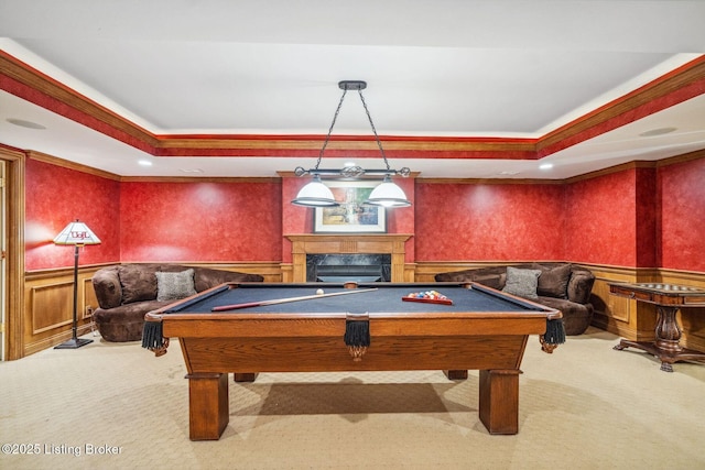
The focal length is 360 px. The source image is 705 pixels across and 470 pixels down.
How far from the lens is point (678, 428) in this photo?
2732 mm

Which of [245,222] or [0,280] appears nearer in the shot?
[0,280]

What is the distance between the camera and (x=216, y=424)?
2543 millimetres

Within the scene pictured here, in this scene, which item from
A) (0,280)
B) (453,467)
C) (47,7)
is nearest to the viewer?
(47,7)

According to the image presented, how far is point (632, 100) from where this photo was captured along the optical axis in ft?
11.0

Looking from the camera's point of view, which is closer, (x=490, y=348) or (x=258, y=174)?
(x=490, y=348)

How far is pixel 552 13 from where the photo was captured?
1.84 meters

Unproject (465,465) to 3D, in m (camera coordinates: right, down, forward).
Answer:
(0.72, 1.46, 2.29)

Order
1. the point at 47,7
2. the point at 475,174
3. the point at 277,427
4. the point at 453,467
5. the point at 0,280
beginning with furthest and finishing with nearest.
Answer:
1. the point at 475,174
2. the point at 0,280
3. the point at 277,427
4. the point at 453,467
5. the point at 47,7

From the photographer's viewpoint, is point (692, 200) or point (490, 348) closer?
point (490, 348)

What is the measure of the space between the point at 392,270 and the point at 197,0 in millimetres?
4809

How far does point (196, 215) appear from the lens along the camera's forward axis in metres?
6.32

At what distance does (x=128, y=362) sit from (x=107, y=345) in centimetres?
92

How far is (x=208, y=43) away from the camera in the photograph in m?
2.58

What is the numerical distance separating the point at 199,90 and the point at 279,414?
9.74ft

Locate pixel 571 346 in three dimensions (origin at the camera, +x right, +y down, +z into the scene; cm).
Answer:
(285, 145, 471)

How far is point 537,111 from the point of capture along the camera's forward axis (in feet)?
12.9

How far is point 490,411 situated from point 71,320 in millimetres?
5510

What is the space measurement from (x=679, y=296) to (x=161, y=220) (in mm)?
7299

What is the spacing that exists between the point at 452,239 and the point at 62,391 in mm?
5619

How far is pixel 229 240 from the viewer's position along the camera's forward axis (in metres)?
6.35

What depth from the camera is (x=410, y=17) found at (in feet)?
6.16

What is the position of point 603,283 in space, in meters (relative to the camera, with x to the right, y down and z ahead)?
(3.92, 0.76, 5.65)
